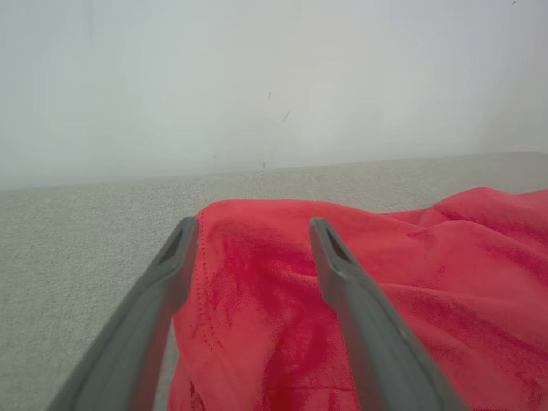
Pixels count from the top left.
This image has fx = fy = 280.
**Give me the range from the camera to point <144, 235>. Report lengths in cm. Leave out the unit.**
20

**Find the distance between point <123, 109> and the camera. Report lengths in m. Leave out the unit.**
0.37

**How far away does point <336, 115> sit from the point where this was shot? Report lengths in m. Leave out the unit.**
0.50

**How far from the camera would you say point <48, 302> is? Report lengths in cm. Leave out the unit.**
15

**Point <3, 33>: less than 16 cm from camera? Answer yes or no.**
no

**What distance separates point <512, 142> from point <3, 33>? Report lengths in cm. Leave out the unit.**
99

